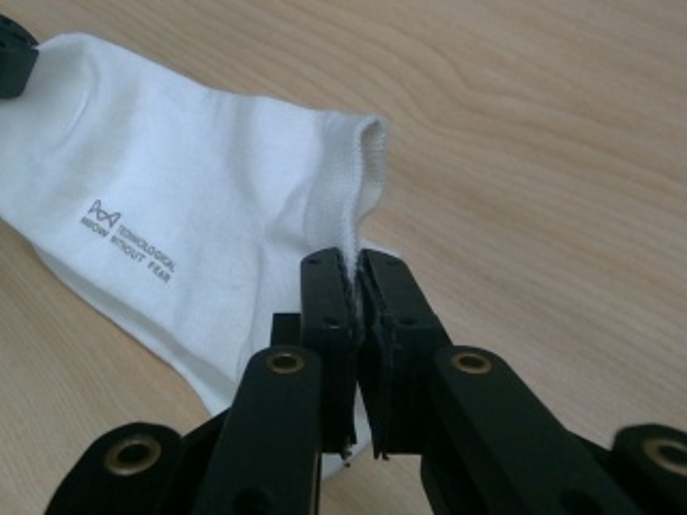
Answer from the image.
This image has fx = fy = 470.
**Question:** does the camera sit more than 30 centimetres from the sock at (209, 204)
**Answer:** No.

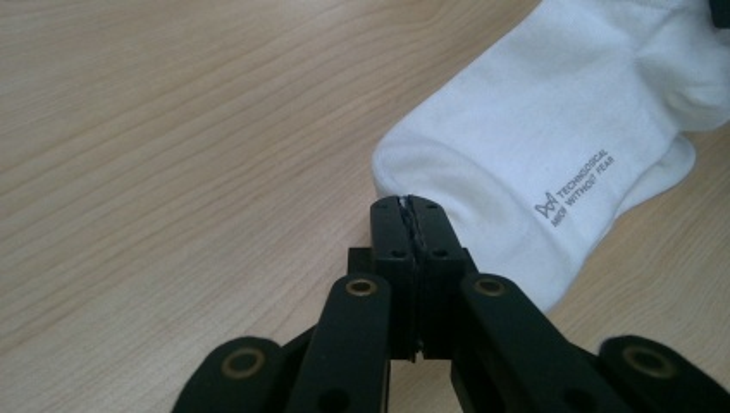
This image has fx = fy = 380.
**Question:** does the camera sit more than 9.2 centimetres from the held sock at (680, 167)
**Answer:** Yes.

